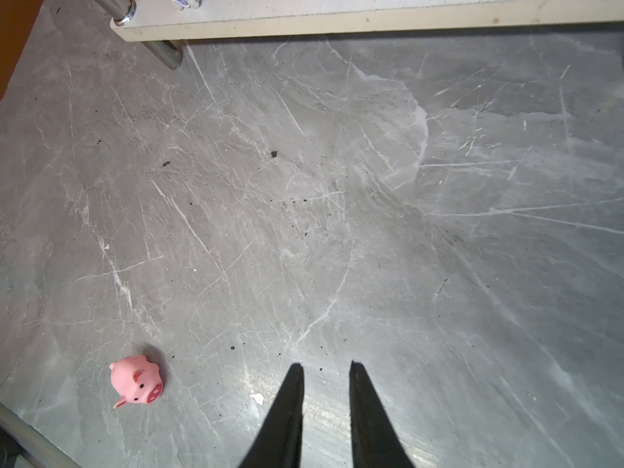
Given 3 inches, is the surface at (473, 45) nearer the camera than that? no
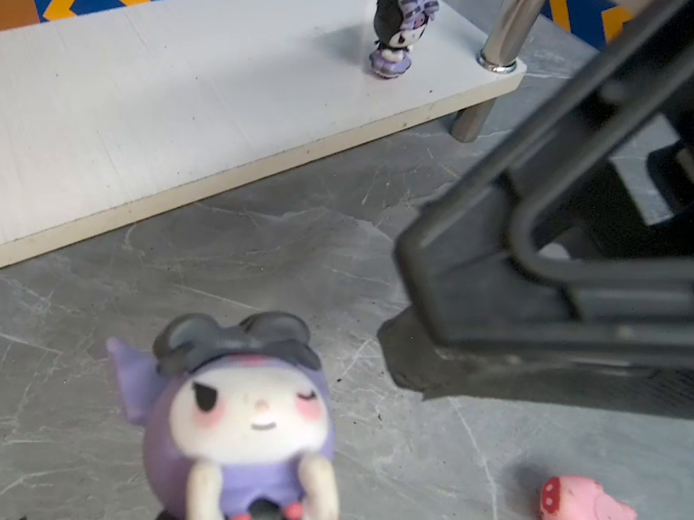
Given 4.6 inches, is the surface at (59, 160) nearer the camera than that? no
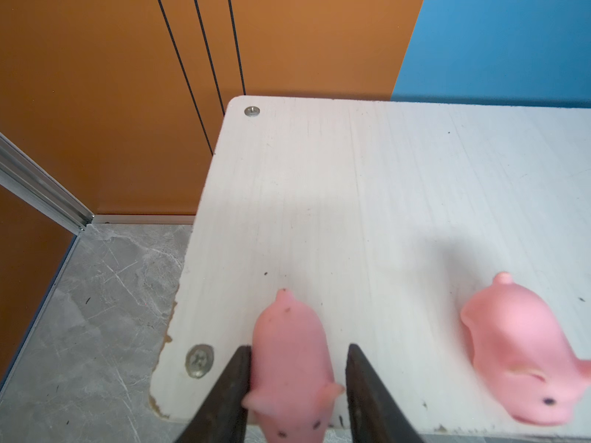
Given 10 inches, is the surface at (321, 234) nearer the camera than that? yes
